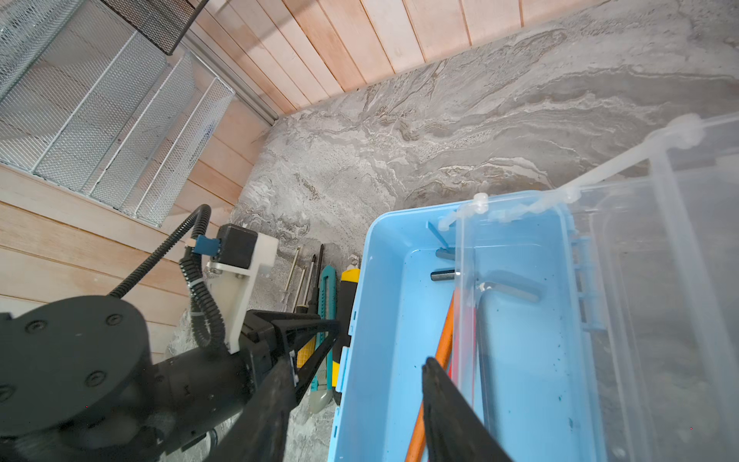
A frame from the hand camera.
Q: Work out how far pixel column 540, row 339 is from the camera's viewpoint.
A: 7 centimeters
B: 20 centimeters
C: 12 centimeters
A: B
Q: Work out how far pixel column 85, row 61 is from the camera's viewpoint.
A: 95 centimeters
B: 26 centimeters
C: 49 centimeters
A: C
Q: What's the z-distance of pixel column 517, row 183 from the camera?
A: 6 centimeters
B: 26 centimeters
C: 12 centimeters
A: B
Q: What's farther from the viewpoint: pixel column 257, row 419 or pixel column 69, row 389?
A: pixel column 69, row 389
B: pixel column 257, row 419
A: A
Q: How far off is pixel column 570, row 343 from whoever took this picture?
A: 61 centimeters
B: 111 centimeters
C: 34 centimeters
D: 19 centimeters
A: D
